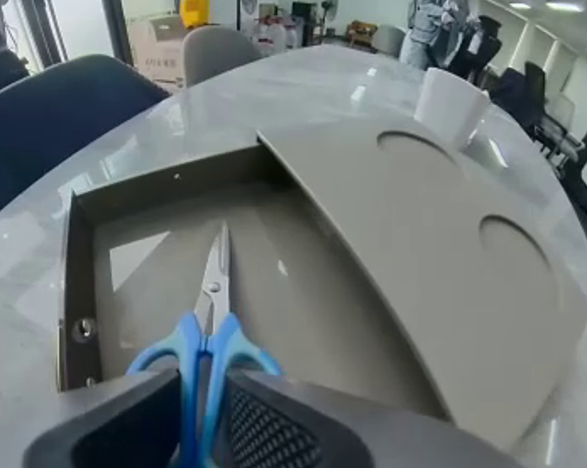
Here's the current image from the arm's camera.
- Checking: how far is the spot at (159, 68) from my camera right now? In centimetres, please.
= 203.4
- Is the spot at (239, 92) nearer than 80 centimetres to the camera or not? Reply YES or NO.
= YES
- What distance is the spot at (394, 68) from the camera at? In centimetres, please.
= 69.5
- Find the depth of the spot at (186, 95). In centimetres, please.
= 35.8
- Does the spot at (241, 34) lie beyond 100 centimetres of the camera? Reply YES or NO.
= NO
